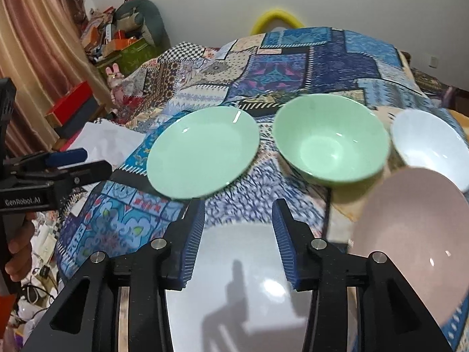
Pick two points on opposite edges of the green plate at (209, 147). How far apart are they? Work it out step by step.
Physical span ≈ 18.3 cm
Opposite edges: (149, 180), (257, 124)
Span in the image = √((257 - 149)² + (180 - 124)²) = 122 px
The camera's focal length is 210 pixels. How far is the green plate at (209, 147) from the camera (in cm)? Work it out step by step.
Depth = focal length · physical span / span in the image = 210 · 18.3 / 122 = 31.5 cm
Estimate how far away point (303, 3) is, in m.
1.063
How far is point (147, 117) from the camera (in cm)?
75.7
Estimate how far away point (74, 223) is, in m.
0.288
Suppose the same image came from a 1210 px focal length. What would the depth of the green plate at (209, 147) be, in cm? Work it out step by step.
Depth = focal length · physical span / span in the image = 1210 · 18.3 / 122 = 181.5 cm
